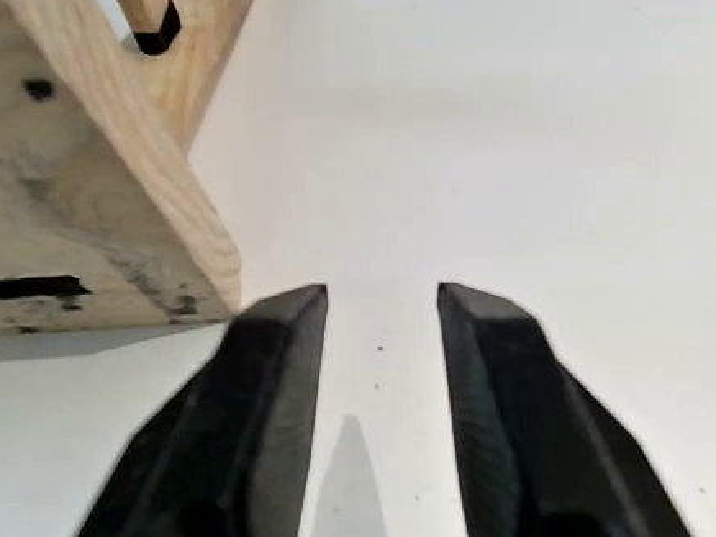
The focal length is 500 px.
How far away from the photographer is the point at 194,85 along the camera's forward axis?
220 millimetres

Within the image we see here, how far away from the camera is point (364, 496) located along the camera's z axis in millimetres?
135

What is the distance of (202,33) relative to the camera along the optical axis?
23.5 centimetres

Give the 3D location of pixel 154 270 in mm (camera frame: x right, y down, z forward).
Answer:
(-56, 1, 139)

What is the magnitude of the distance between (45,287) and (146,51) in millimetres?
131

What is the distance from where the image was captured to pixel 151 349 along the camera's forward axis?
163 mm

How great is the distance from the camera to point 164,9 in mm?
222

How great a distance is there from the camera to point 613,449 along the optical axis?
6.0cm

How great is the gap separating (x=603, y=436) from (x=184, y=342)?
0.445ft

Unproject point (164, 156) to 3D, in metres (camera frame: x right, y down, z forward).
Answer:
(-0.046, -0.027, 0.121)

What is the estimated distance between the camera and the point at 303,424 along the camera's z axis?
0.08 meters

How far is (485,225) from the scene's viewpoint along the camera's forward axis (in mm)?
191

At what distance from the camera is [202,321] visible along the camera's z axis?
0.17 meters

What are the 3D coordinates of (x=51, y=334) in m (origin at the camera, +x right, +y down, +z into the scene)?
(-0.102, 0.022, 0.167)
